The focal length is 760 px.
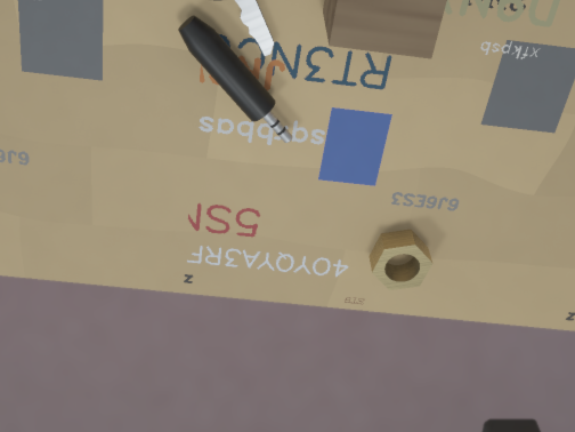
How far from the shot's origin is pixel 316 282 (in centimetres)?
29.3

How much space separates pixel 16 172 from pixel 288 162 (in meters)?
0.10

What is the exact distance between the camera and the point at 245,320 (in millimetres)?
827

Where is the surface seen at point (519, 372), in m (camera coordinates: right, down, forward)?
(0.249, 0.167, 0.821)

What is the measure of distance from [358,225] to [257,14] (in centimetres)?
8.8

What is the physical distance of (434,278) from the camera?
29.3 cm

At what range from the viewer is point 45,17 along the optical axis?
0.23 meters

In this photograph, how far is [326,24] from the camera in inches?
8.64

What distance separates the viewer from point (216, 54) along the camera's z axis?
230mm

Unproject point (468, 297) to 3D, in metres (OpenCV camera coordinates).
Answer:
(0.071, 0.032, 0.299)

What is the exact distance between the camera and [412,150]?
26.2 centimetres

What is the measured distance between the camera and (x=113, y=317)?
80.1 cm
